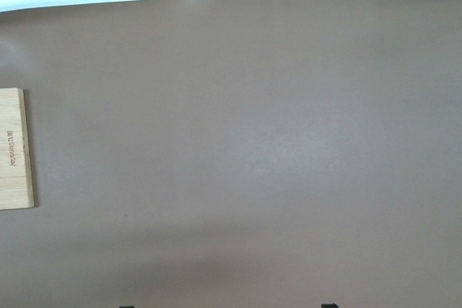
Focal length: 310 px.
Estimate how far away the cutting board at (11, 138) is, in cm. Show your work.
Physical size ~ 23.9 cm
Opposite edges: (11, 88), (11, 208)
Apparent size = 208 - 88 = 120 px
Depth = focal length * physical size / apparent size = 310 * 23.9 / 120 = 61.7 cm
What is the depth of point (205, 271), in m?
0.647
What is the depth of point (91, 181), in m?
0.638
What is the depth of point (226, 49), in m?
0.626
